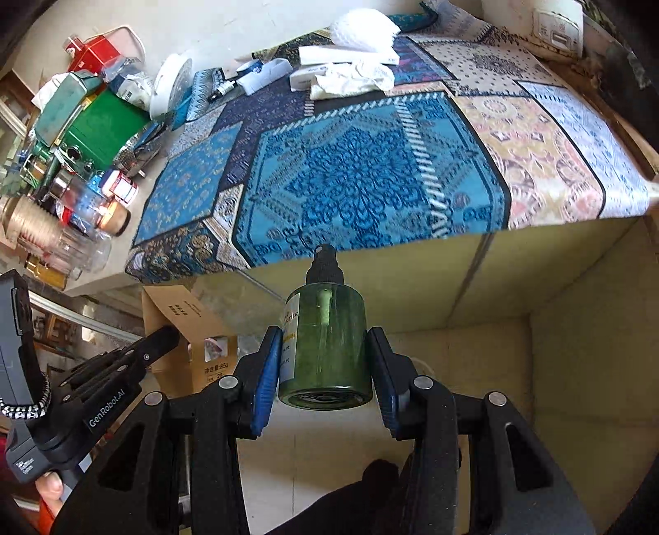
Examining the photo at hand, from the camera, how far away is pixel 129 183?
40.2cm

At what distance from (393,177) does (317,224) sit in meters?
0.08

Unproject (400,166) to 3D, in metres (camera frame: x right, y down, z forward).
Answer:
(0.071, -0.095, 0.208)

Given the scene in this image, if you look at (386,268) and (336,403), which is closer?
(336,403)

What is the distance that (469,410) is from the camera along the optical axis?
0.06 meters

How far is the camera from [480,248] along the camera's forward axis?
0.28m

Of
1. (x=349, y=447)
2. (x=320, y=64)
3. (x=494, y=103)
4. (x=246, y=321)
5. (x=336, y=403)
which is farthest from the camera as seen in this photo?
(x=349, y=447)

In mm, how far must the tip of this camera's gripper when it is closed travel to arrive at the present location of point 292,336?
30

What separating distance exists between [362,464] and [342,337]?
95.4 cm

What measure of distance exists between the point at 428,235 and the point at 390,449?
2.866ft

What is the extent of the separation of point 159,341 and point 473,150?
323mm

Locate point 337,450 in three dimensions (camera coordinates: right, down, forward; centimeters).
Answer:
(5.8, 68.3, 79.3)

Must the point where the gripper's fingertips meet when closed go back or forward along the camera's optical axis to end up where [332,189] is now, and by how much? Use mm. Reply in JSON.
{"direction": "forward", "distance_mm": 93}

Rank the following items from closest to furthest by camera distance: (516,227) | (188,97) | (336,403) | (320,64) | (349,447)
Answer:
1. (336,403)
2. (516,227)
3. (320,64)
4. (188,97)
5. (349,447)

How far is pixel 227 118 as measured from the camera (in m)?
0.39

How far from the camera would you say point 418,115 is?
0.23 meters

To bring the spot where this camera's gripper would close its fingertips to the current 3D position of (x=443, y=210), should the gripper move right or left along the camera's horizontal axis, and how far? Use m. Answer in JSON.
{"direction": "right", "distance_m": 0.097}

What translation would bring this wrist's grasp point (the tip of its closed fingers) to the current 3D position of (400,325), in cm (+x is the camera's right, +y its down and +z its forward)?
(23.7, 12.8, 61.0)

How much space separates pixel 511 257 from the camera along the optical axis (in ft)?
0.97

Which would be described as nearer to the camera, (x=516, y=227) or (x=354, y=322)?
(x=354, y=322)

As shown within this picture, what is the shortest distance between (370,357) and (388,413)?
0.03 meters

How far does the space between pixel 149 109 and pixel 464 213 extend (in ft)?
2.15

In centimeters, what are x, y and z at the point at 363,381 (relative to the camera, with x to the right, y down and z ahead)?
(1.7, 4.5, 9.6)

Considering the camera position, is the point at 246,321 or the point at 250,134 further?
the point at 246,321

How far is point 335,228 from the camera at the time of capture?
0.702 ft

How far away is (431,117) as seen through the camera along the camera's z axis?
0.720 feet

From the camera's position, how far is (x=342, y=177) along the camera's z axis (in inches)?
8.80
